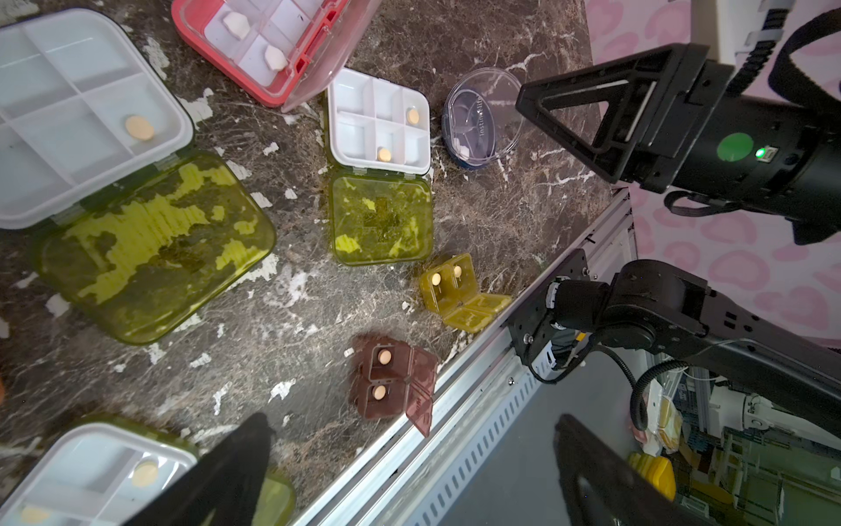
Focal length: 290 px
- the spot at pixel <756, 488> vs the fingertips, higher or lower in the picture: lower
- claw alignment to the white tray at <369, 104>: left 3.2 cm and up 8.7 cm
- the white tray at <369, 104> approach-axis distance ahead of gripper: 19.4 cm
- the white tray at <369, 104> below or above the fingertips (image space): above
